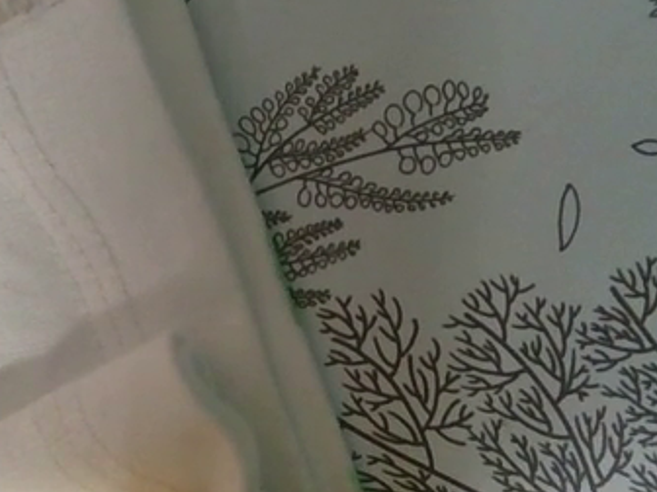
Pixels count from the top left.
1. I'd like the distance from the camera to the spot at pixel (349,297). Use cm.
9.5 cm.
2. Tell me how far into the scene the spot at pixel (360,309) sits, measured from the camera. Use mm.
95 mm.
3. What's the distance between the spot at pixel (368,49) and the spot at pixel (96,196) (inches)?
1.5 in.
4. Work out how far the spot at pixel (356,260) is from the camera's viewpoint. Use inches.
3.7 in.
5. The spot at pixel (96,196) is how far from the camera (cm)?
9.2 cm.
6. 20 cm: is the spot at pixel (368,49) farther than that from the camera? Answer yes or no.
No.
